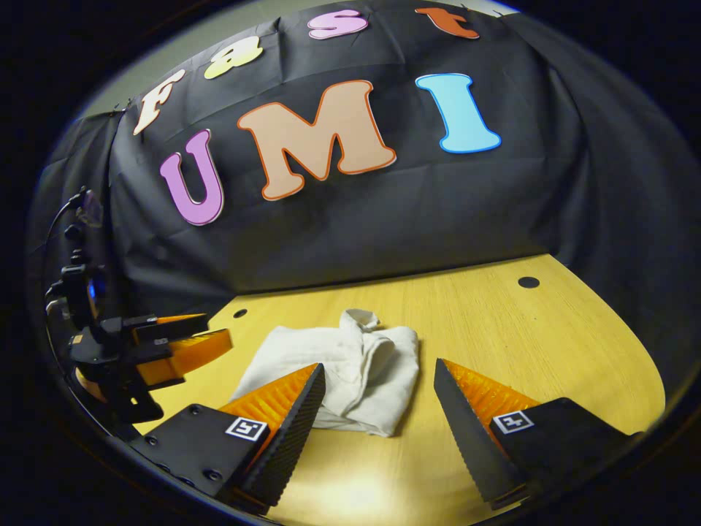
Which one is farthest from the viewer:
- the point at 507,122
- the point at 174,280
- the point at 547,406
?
the point at 174,280

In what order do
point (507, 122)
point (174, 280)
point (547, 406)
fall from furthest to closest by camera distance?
1. point (174, 280)
2. point (507, 122)
3. point (547, 406)

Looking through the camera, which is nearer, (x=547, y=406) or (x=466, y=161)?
(x=547, y=406)

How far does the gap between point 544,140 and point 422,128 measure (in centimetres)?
24.1

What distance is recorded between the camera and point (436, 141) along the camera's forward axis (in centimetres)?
32.5

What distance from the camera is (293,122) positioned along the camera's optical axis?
334 millimetres

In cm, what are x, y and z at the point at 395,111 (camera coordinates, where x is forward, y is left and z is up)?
(30.6, -6.5, 28.6)

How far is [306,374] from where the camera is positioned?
0.124 meters

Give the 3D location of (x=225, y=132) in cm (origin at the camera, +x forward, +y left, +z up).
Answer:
(35.1, 26.1, 29.5)

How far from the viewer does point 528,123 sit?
0.253 meters

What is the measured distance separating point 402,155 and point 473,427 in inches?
15.97

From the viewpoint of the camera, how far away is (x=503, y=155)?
0.307 m

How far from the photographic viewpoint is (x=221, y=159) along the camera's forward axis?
38.9cm

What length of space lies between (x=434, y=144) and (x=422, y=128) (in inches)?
1.43

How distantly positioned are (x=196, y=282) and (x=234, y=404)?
0.698 m

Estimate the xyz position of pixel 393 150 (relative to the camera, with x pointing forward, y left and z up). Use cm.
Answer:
(34.7, -6.7, 21.6)

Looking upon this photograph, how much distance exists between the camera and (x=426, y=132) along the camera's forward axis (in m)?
0.319

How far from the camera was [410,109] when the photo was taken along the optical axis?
0.983ft

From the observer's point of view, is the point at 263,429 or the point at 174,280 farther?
the point at 174,280

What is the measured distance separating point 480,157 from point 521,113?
14.6 centimetres

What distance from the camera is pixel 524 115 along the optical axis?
24.7cm
